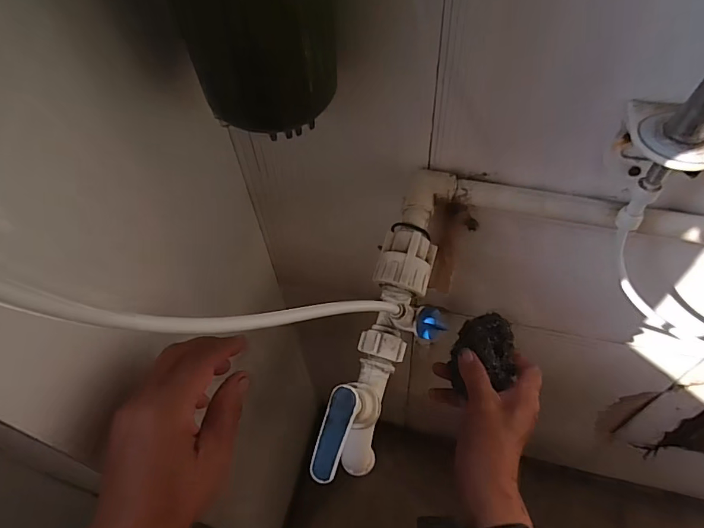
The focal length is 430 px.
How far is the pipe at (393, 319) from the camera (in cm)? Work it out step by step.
Opposite edges: (422, 170), (328, 483)
Physical size ≈ 23.3 cm
Size in the image = √((422 - 328)² + (483 - 170)²) = 327 px
Distance from the camera = focal length · physical size / size in the image = 430 · 23.3 / 327 = 30.6 cm
